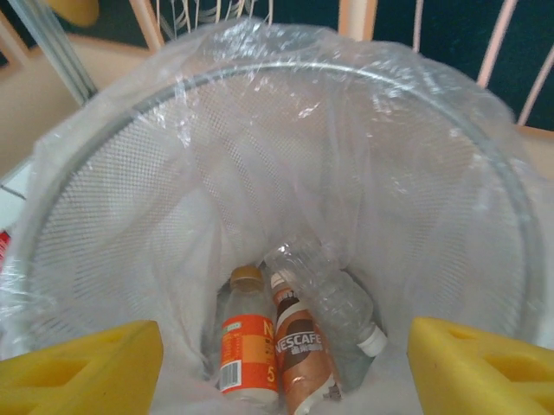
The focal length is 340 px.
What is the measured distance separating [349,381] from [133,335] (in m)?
0.318

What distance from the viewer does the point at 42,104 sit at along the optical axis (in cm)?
71.0

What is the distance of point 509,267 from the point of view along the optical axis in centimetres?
15.7

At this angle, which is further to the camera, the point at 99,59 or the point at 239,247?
the point at 99,59

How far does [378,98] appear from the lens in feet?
0.767

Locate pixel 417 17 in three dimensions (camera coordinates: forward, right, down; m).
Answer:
(0.381, 0.159, -0.218)

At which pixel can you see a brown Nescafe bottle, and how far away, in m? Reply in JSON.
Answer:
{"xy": [303, 350], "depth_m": 0.338}

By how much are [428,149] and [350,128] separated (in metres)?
0.062

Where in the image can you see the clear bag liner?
[286,113]

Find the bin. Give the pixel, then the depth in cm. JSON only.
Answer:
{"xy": [105, 217], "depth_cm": 22.7}

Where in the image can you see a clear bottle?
(329,298)

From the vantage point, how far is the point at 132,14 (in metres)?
0.561

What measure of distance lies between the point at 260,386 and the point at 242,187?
0.188 m

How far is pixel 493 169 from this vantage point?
0.181m

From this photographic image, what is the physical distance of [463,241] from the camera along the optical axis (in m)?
0.197

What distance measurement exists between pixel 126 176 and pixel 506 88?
1.391 ft

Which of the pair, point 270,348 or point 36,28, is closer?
point 270,348

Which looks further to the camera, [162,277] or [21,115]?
[21,115]

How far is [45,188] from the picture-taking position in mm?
190

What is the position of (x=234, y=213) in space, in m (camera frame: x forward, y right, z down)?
(0.342, -0.042, 0.003)

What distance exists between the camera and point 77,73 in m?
0.736

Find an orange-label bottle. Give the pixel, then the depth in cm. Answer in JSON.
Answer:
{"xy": [247, 347], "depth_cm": 34.4}
